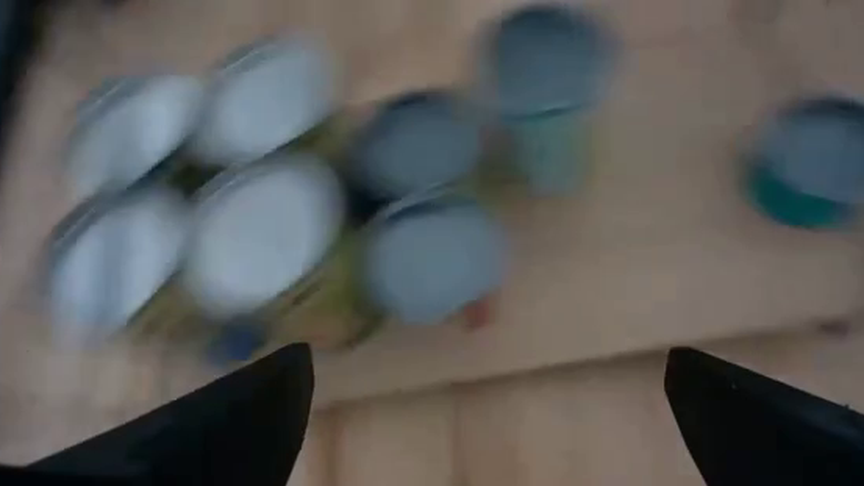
1. Robot self-check: advance 40 cm in gripper direction; still short of the can located at (x=828, y=163)? Reply YES or NO.
NO
2. Must the end effector translate rightward to align with the can located at (x=828, y=163)? Reply YES or NO.
YES
